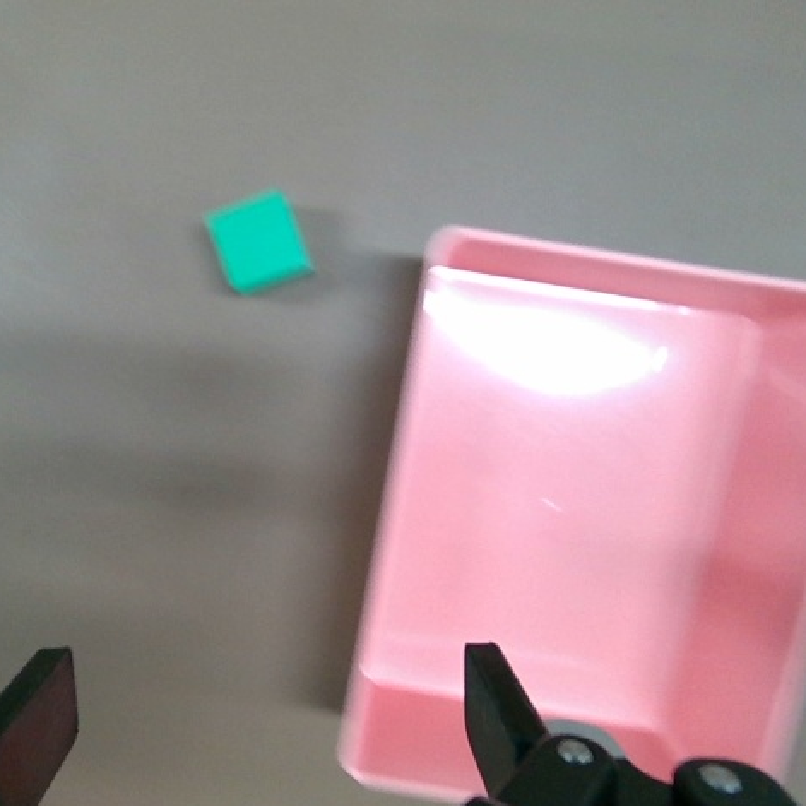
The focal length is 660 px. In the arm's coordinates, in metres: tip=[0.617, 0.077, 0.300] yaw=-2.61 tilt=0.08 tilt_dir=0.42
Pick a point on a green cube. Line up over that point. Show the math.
Green cube: pixel (254, 231)
Where the gripper would land: (327, 453)
Offset right in the image ≈ -0.040 m
Offset up in the image ≈ 0.143 m
Image right, in the arm's axes = (cos(yaw), sin(yaw)) = (cos(-2.61), sin(-2.61)) = (-0.862, -0.507)
Image up, in the arm's axes = (-sin(yaw), cos(yaw)) = (0.507, -0.862)
Move = offset right × image right + offset up × image up = -0.040 × (-0.862, -0.507) + 0.143 × (0.507, -0.862) = (0.107, -0.103) m
Goal = tip + move = (0.617, 0.077) + (0.107, -0.103) = (0.724, -0.026) m
Length of the move = √(0.107² + (-0.103)²) = 0.149 m
Already lined up (within 0.02 m)? 0.149 ≥ 0.02, so no
